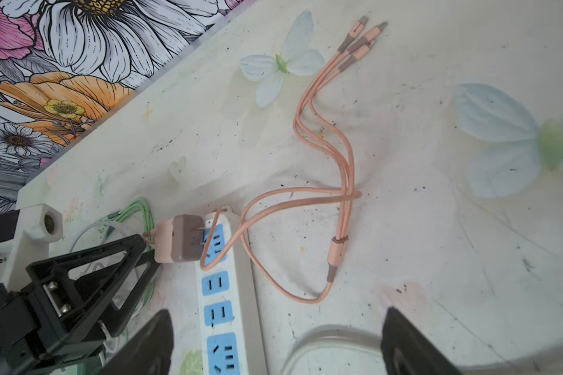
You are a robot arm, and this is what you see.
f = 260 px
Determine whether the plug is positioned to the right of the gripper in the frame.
no
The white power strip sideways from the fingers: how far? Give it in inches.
left by 1.8 in
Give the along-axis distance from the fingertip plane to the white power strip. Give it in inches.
3.7 in
